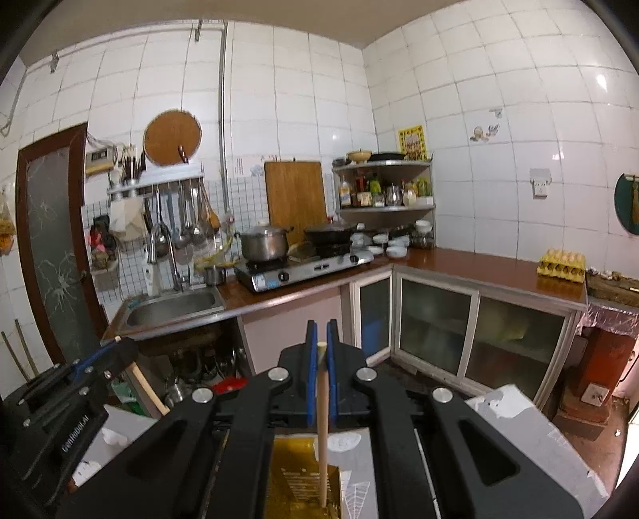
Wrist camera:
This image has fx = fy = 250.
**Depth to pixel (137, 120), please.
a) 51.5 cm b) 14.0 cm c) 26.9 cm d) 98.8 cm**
d)

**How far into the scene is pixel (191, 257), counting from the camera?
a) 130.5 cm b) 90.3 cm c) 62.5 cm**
a)

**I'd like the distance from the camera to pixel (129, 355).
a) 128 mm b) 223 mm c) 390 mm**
a)

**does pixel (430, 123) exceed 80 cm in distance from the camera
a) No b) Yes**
b)

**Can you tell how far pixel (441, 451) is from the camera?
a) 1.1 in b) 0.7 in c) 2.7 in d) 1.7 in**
d)

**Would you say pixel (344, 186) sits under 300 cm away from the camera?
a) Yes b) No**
a)

